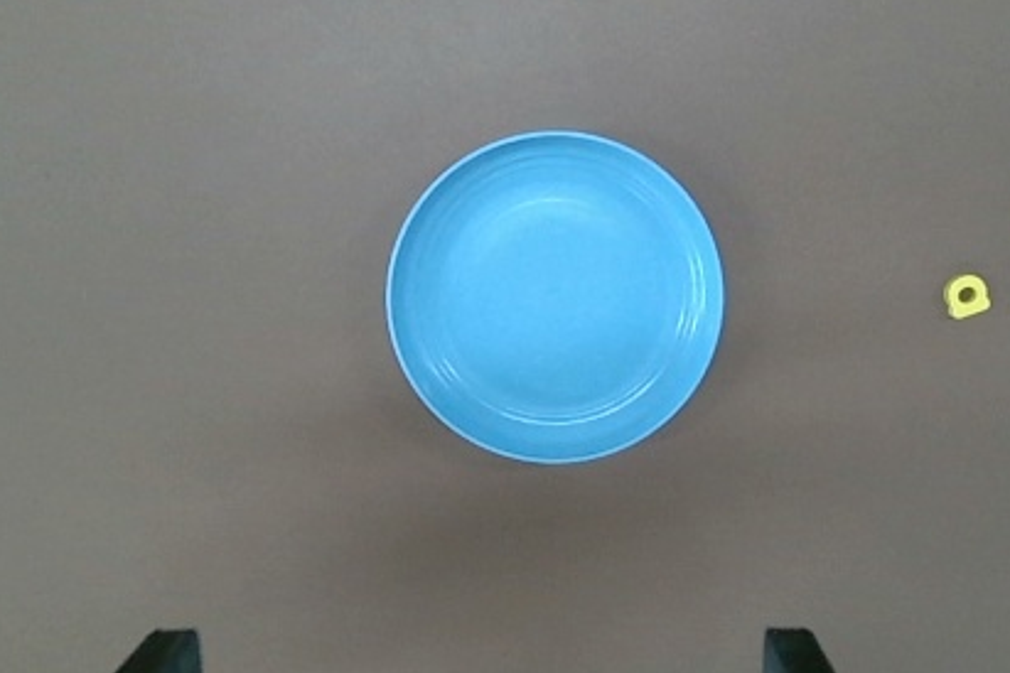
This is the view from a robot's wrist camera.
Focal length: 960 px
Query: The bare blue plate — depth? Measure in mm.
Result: Approximately 575 mm.
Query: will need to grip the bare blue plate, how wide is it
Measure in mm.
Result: Approximately 196 mm.
